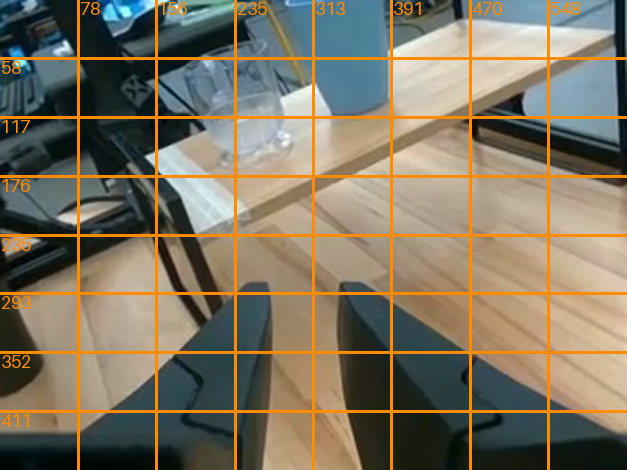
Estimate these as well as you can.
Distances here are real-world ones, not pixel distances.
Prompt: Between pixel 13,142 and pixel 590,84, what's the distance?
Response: Best guess: 92.0 in.

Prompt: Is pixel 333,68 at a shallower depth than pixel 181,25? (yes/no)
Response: yes

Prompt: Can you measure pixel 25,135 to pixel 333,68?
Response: Looks like 31.3 in.

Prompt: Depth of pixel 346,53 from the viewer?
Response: Pixel 346,53 sits about 19.2 in away.

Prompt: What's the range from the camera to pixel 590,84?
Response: Roughly 102.2 in.

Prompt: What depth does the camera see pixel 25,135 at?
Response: About 42.1 in from the camera.

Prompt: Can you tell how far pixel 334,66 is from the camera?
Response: 19.6 in from the camera.

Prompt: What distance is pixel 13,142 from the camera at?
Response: Depth: 41.9 in.

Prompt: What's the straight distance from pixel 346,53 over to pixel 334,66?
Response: That's roughly 0.6 in.

